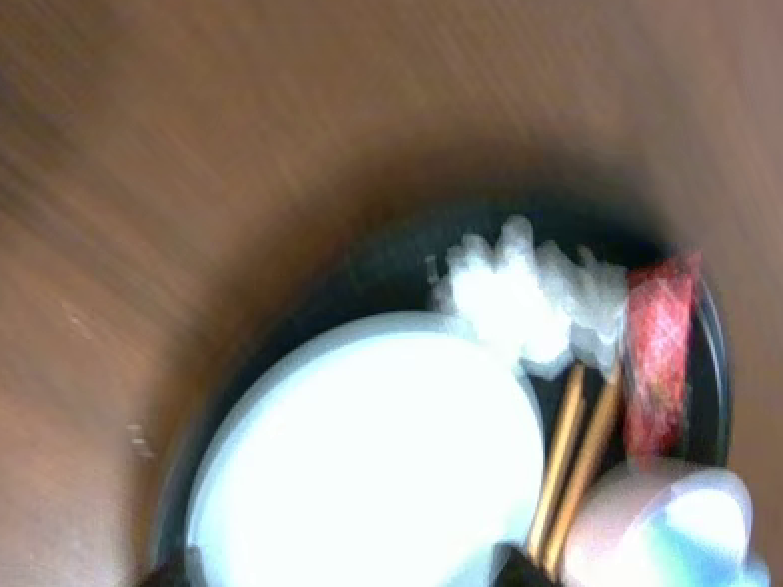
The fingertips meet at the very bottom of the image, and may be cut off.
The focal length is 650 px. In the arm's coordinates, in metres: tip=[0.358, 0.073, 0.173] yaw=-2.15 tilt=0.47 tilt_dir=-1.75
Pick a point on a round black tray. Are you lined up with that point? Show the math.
Round black tray: at (379, 283)
Going straight down, the gripper lands at: (153, 314)
Offset right in the image ≈ 0.099 m
Offset up in the image ≈ 0.006 m
Image right, in the arm's axes = (cos(yaw), sin(yaw)) = (cos(-2.15), sin(-2.15)) = (-0.547, -0.837)
Image up, in the arm's axes = (-sin(yaw), cos(yaw)) = (0.837, -0.547)
Move = offset right × image right + offset up × image up = 0.099 × (-0.547, -0.837) + 0.006 × (0.837, -0.547) = (-0.049, -0.086) m
New position = tip + move = (0.358, 0.073) + (-0.049, -0.086) = (0.309, -0.013) m
Distance to move = √((-0.049)² + (-0.086)²) = 0.099 m
Lined up (within 0.02 m)? 0.099 ≥ 0.02, so no
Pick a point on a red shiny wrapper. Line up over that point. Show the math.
Red shiny wrapper: at (659, 299)
Going straight down, the gripper lands at: (153, 314)
Offset right in the image ≈ 0.248 m
Offset up in the image ≈ -0.009 m, after correcting for the viewing angle (in raw pixels, the point is above the landing spot)
Image right, in the arm's axes = (cos(yaw), sin(yaw)) = (cos(-2.15), sin(-2.15)) = (-0.547, -0.837)
Image up, in the arm's axes = (-sin(yaw), cos(yaw)) = (0.837, -0.547)
Move = offset right × image right + offset up × image up = 0.248 × (-0.547, -0.837) + (-0.009) × (0.837, -0.547) = (-0.143, -0.203) m
New position = tip + move = (0.358, 0.073) + (-0.143, -0.203) = (0.215, -0.130) m
Distance to move = √((-0.143)² + (-0.203)²) = 0.248 m
Lined up before the move (within 0.02 m)? 0.248 ≥ 0.02, so no
